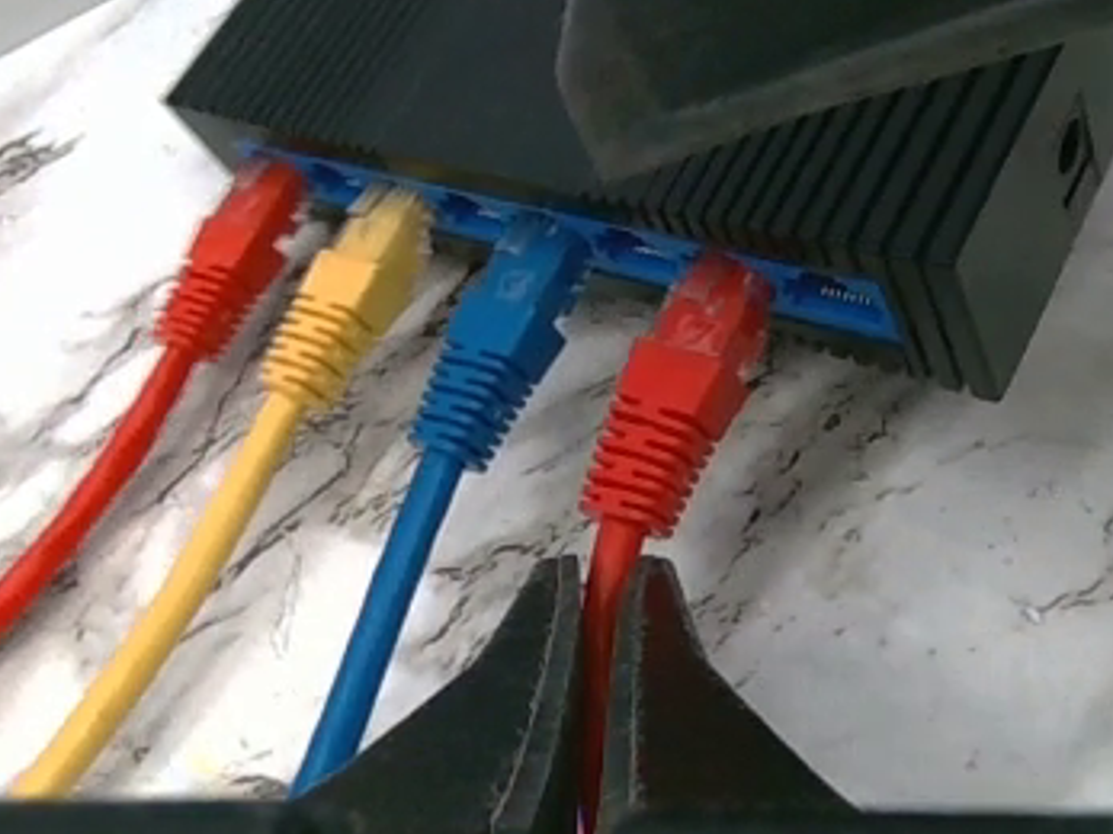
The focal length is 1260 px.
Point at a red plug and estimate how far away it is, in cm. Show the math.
Pixel: (229, 261)
Edge pixels: (187, 355), (281, 166)
Apparent span = sqrt((281 - 187)^2 + (355 - 166)^2) = 211 px
True span: about 3.2 cm
Distance from the camera = focal length * true span / apparent span = 1260 * 3.2 / 211 = 19.1 cm
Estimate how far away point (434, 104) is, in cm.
17.4
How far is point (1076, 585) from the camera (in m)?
0.17
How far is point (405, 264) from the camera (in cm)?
18.4
